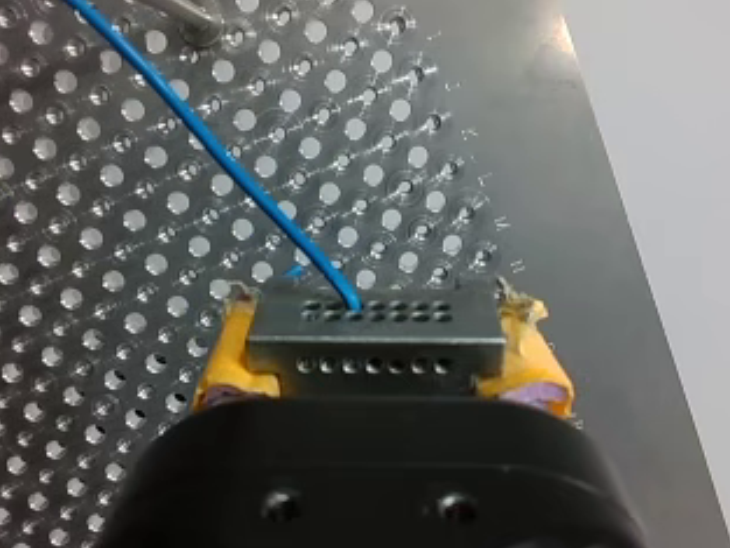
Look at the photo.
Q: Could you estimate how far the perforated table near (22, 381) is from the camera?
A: 13.5 inches
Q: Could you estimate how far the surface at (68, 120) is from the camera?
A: 12.5 inches
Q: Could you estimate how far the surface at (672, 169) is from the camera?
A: 13.6 inches
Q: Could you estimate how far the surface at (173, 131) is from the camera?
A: 12.6 inches
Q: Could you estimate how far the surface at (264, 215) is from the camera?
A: 12.9 inches
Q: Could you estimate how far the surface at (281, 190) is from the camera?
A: 12.8 inches
